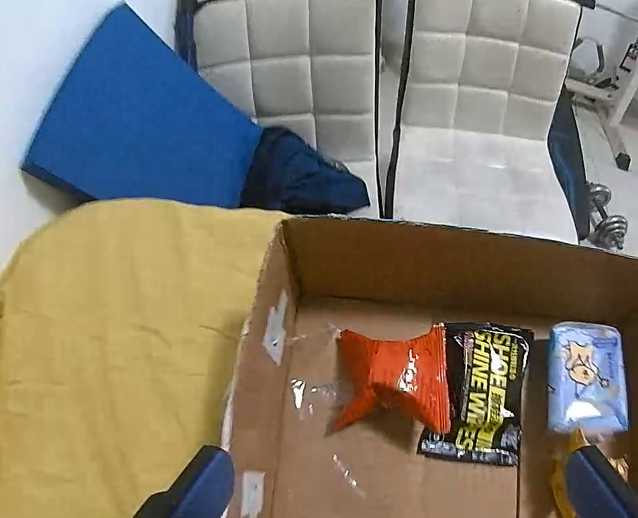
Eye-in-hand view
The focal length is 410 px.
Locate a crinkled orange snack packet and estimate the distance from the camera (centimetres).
(391, 376), 27.3 centimeters
